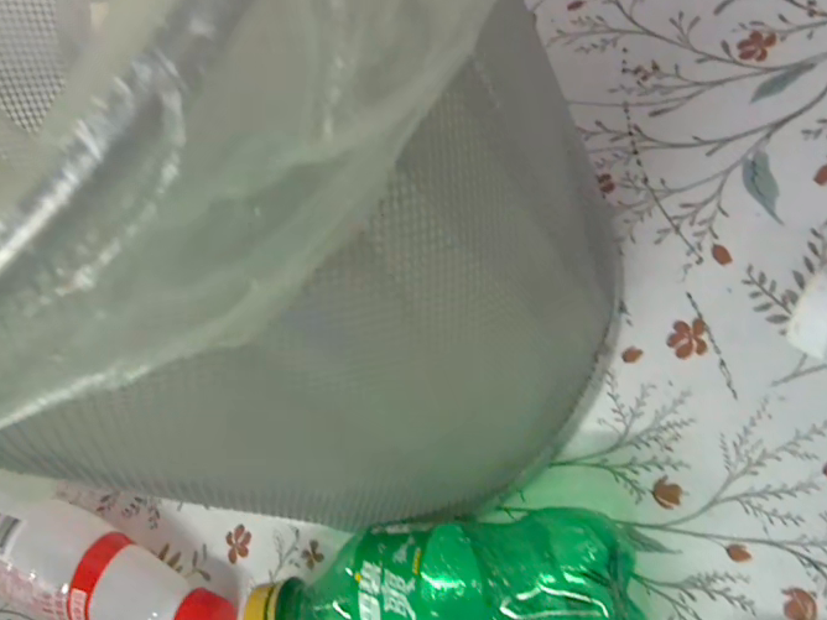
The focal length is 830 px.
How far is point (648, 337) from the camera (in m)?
0.36
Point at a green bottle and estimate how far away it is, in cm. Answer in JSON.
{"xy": [448, 613], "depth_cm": 30.2}
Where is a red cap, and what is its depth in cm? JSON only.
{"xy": [209, 618], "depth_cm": 39.6}
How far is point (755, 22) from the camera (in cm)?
38.6
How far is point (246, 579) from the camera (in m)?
0.42
